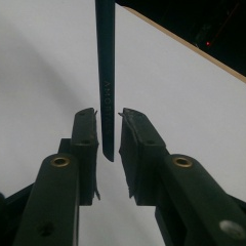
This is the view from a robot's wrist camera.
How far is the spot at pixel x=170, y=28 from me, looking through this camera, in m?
1.382

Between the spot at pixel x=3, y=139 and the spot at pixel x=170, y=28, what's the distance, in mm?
1413

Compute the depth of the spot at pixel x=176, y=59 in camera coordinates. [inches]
14.5

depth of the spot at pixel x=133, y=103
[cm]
23.5

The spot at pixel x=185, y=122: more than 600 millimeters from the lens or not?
No.

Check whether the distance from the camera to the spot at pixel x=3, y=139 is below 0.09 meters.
No.

